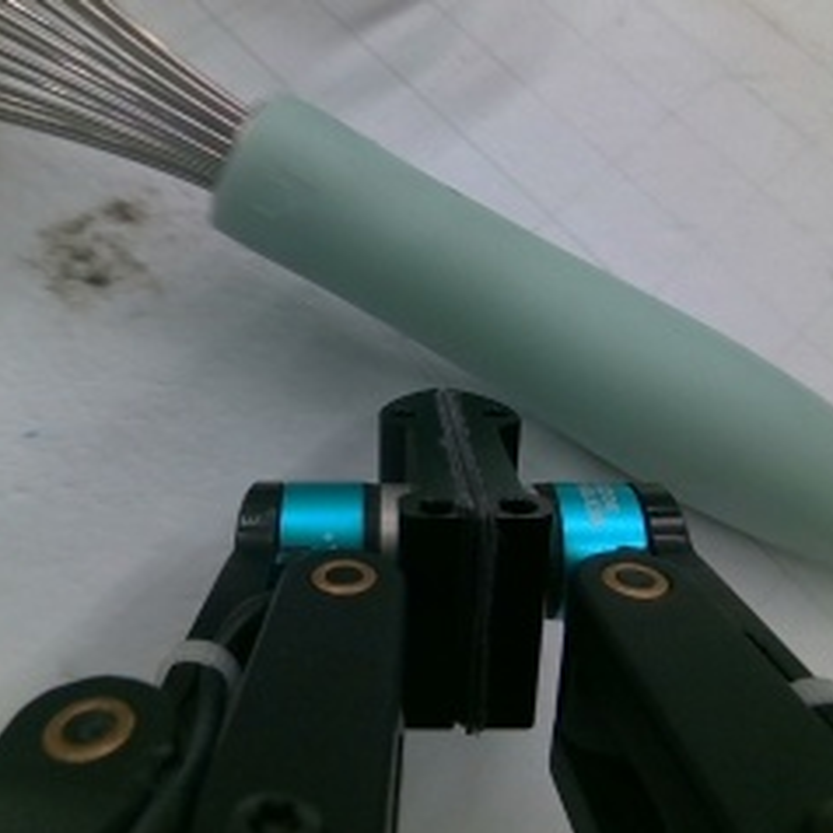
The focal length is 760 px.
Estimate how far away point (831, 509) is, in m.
0.116
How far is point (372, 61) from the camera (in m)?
0.152
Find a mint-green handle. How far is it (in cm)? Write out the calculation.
Pixel: (593, 355)
Edge pixels: (560, 425), (635, 291)
Apparent size = sqrt((635 - 560)^2 + (425 - 291)^2) = 154 px
Physical size: about 2.3 cm
Distance from the camera = focal length * physical size / apparent size = 760 * 2.3 / 154 = 11.4 cm
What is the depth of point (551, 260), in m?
0.111
